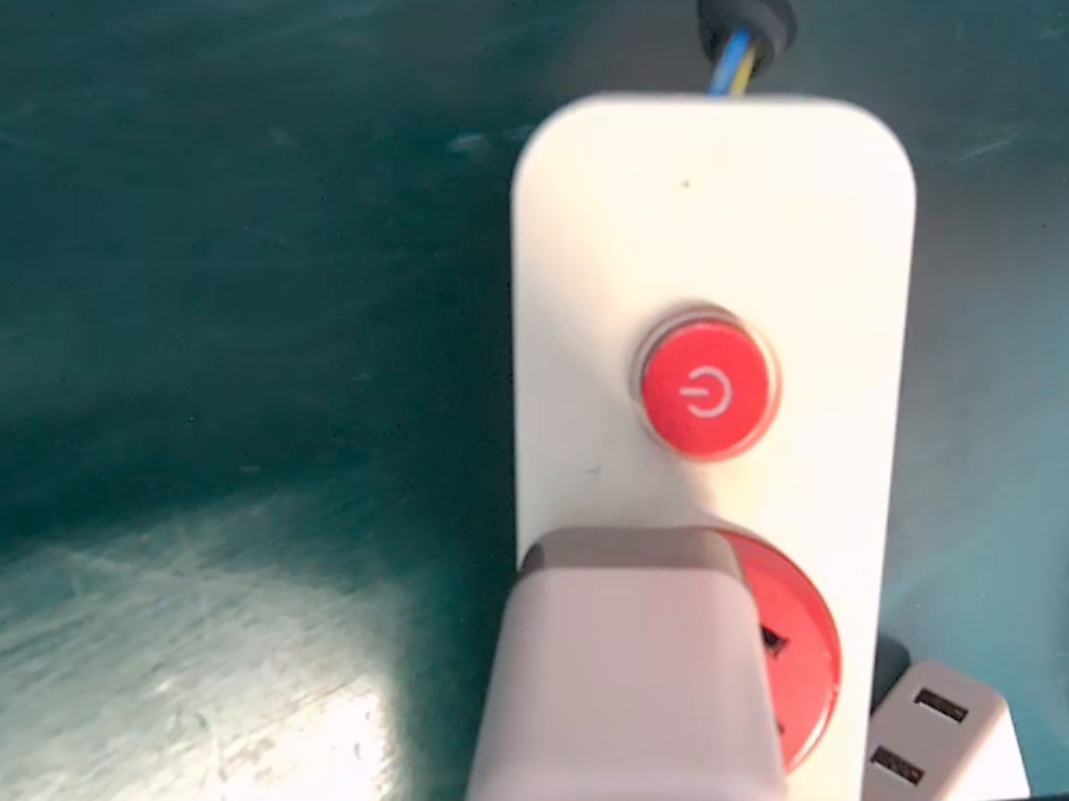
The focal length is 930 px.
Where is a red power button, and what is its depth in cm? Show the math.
Pixel: (707, 379)
Endpoints: (655, 336), (757, 437)
Size in the image = √((757 - 655)² + (437 - 336)²) = 144 px
Physical size ≈ 1.5 cm
Depth = focal length · physical size / size in the image = 930 · 1.5 / 144 = 9.7 cm
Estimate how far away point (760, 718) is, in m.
0.073
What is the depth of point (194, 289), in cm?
10.3
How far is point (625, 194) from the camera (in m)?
0.095
